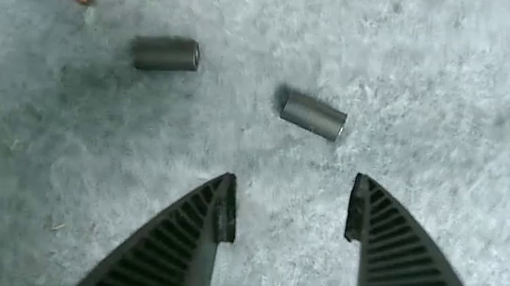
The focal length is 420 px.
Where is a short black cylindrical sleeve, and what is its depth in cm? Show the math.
Position in the image: (165, 56)
Opposite edges: (131, 52), (199, 54)
Size in the image = √((199 − 131)² + (54 − 52)²) = 68 px
True size ≈ 3.7 cm
Distance from the camera = focal length × true size ÷ size in the image = 420 × 3.7 ÷ 68 = 22.9 cm
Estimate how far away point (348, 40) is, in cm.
25.6
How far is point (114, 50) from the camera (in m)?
0.248
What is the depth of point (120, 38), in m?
0.250
